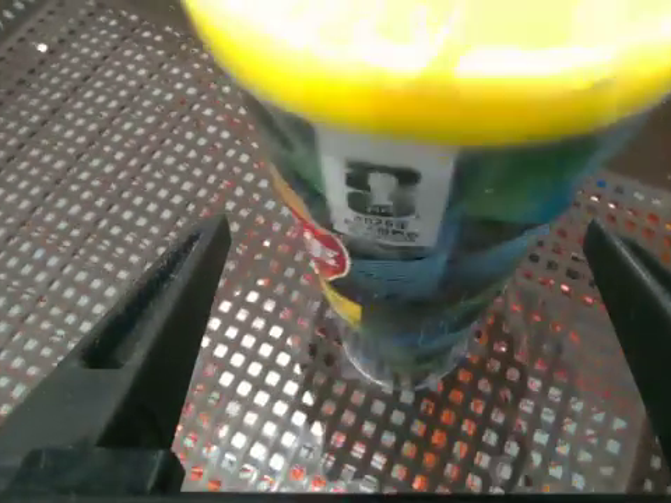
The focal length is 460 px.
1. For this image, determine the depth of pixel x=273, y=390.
Pixel x=273, y=390 sits about 24.6 cm away.
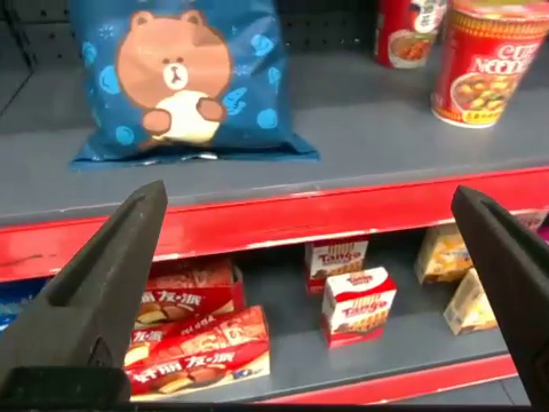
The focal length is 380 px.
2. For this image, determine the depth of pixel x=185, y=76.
Pixel x=185, y=76 sits about 28.7 cm away.
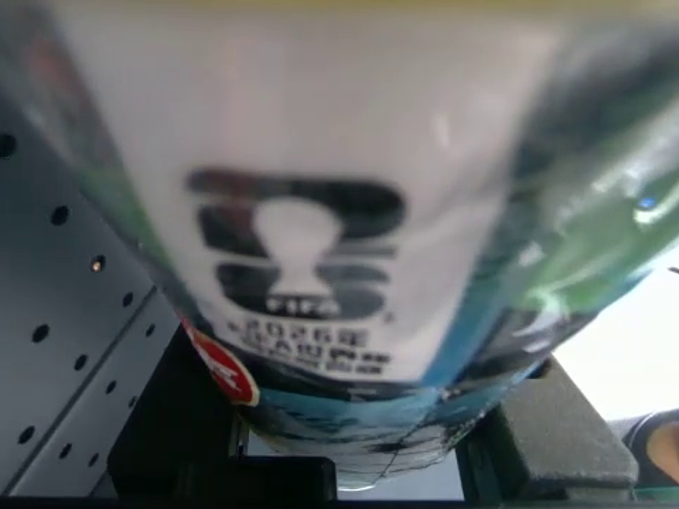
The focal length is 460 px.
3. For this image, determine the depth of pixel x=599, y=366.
Pixel x=599, y=366 sits about 22.2 cm away.
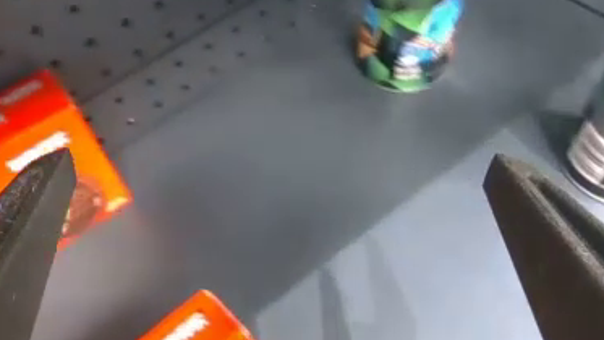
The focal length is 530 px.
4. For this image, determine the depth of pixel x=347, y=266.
Pixel x=347, y=266 sits about 31.9 cm away.
